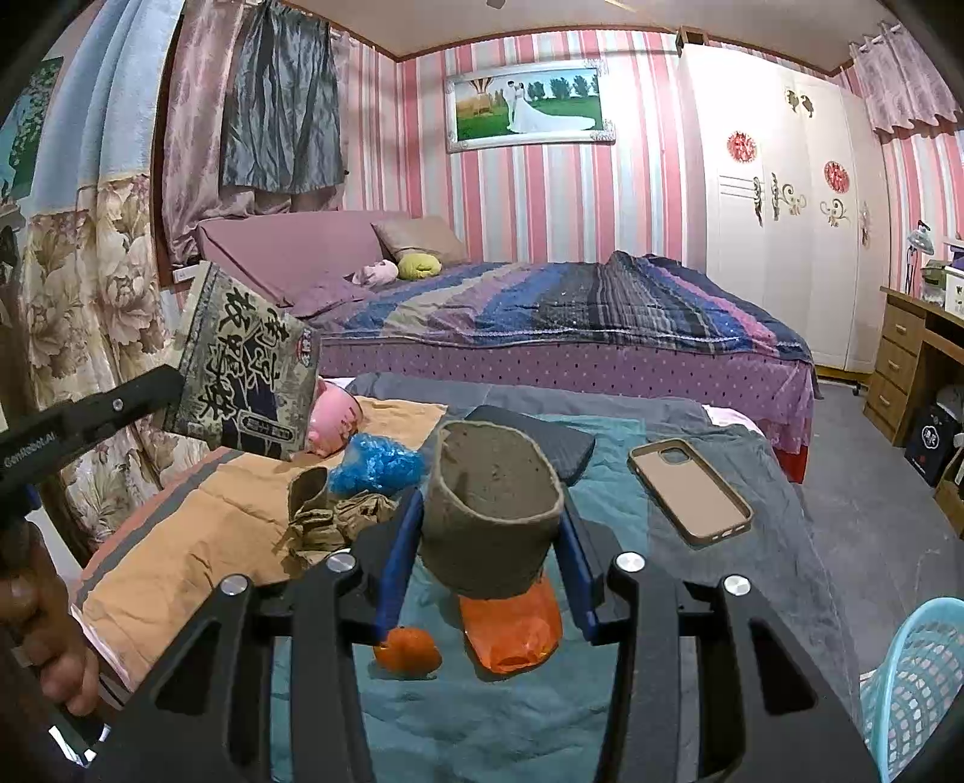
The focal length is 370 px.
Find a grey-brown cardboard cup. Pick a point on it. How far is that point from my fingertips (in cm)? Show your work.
Where the fingertips would meet: at (486, 498), depth ≈ 12.9 cm
Grey-brown cardboard cup: at (493, 499), depth ≈ 11.3 cm
Ahead = object depth - fingertip depth = 11.3 - 12.9 = -1.6 cm
Right of the fingertips ≈ 0.2 cm
Down from the fingertips ≈ -0.4 cm
Distance = √(ahead² + right² + down²) = √((-1.6)² + 0.2² + (-0.4)²) = 1.7 cm
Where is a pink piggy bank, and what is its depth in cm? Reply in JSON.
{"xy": [336, 414], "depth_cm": 41.6}
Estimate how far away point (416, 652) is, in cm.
17.6
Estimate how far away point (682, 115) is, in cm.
186.8
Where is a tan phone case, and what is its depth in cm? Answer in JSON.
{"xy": [708, 512], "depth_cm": 27.8}
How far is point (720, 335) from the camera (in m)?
0.809
